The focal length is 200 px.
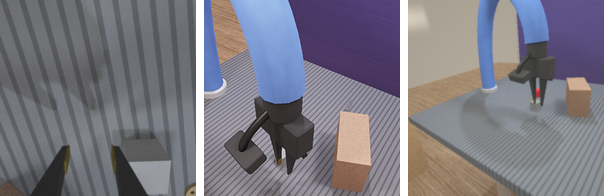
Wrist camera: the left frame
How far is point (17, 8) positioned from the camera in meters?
0.138

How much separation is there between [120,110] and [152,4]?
0.273 feet

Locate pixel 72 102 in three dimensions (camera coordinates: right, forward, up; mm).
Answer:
(-21, 162, -3)

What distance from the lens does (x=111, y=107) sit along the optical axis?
0.539ft

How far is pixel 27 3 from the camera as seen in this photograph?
0.137 meters

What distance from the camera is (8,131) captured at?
0.169m

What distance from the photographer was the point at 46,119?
166 millimetres

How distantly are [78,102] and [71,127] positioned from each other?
0.079ft

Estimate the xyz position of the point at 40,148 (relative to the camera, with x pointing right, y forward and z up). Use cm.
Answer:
(-5.2, 17.5, -4.6)

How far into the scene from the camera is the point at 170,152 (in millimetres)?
180

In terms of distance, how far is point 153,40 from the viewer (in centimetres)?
14.8

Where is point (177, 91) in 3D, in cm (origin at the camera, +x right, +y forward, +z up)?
(6.4, 16.1, 0.5)

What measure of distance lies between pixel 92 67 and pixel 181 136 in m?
0.099

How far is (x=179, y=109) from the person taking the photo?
16.7cm

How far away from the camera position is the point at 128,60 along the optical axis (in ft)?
0.498
